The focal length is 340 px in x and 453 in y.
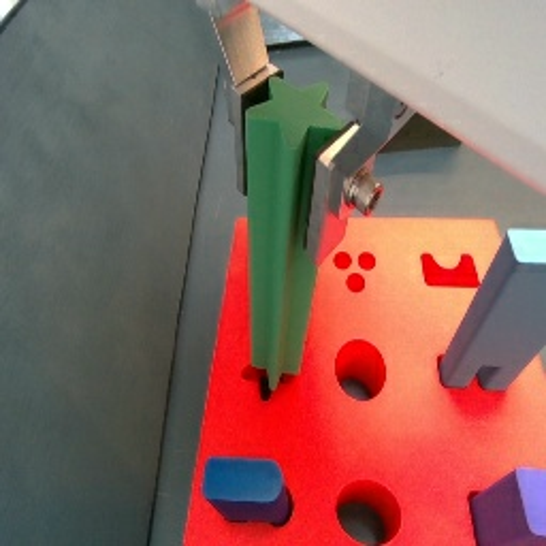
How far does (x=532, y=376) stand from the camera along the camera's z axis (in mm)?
223

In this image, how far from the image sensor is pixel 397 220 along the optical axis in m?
0.297

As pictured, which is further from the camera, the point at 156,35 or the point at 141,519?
the point at 156,35

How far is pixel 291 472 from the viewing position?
0.211 m

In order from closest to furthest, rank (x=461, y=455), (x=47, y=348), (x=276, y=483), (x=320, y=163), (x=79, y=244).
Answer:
1. (x=320, y=163)
2. (x=276, y=483)
3. (x=461, y=455)
4. (x=47, y=348)
5. (x=79, y=244)

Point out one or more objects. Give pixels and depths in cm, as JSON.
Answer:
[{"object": "red board", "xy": [419, 438], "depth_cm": 21.2}]

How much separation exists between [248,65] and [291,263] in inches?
2.69

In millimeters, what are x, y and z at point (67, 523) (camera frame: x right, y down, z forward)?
(-126, 118, 209)

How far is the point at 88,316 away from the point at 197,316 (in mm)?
100

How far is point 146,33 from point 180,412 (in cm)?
36.9

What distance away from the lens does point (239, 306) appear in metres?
0.273

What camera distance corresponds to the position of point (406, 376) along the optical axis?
232 mm

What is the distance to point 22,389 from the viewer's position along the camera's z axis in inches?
8.52

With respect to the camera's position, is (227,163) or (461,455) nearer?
(461,455)

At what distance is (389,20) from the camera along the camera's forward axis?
0.223 ft

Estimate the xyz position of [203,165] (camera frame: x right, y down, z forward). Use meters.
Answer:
(-0.083, -0.109, 0.440)

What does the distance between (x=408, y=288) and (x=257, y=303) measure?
0.143 m

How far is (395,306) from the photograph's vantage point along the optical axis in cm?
25.8
